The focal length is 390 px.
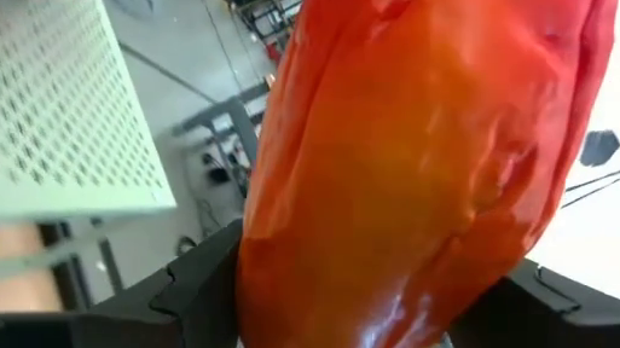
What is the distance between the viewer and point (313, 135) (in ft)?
0.233

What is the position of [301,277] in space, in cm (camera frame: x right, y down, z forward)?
(-0.2, 2.0, 7.7)

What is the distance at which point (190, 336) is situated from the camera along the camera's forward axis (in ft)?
0.201

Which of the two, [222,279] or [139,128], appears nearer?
[222,279]

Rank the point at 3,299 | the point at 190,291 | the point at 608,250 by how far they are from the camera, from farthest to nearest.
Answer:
1. the point at 608,250
2. the point at 3,299
3. the point at 190,291

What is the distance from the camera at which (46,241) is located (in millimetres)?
394

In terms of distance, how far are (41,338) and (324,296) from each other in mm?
52

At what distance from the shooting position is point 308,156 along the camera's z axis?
0.234ft

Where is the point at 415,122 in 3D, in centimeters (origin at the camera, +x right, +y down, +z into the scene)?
(1.8, -0.9, 6.6)

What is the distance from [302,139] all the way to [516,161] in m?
0.038

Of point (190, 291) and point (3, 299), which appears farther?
point (3, 299)

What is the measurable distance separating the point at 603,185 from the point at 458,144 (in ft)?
12.820

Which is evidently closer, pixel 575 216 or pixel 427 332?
pixel 427 332

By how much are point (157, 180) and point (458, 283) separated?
0.348m

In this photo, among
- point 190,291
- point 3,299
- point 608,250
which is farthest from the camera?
point 608,250

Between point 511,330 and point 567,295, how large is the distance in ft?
0.036

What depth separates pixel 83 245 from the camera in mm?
384

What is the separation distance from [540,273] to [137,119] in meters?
0.390

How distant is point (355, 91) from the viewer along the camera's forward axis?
0.222ft

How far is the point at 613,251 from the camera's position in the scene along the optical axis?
10.552 feet

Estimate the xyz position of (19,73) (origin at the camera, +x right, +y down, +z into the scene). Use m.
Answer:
(-0.196, -0.068, 0.250)

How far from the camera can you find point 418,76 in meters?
0.065

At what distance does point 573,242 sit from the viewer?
3285 mm
